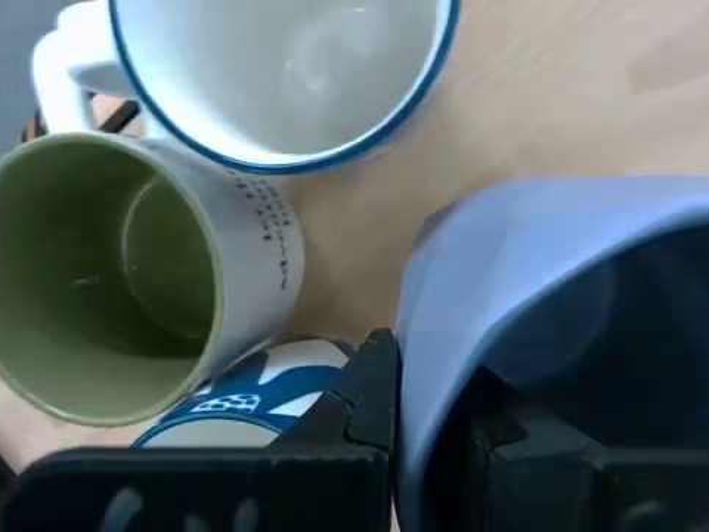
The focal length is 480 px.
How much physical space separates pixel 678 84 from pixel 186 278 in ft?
0.758

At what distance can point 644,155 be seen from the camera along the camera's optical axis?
19.6cm

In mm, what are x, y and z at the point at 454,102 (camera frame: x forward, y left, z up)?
(205, -43, 70)

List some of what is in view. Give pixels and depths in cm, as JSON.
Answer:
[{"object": "blue-rimmed white mug", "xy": [284, 67], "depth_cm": 21.2}, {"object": "olive-green-lined mug", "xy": [101, 281], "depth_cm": 21.3}]

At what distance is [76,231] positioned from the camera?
19.5 centimetres

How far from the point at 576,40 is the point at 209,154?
0.531ft

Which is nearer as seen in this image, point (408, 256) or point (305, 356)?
point (305, 356)

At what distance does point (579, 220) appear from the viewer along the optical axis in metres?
0.072

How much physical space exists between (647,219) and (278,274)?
143 millimetres

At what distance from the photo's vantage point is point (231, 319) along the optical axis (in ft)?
0.483

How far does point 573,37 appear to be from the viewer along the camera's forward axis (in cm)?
19.4

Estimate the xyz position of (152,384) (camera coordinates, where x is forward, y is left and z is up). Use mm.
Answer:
(186, 78, -46)

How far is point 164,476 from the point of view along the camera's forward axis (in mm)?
35

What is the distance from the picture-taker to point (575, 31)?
0.193 meters

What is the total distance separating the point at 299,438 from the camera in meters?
0.061

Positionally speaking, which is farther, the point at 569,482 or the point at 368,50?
the point at 368,50

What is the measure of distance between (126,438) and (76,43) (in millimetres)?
267

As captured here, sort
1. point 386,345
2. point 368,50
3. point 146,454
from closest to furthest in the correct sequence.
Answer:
point 146,454
point 386,345
point 368,50
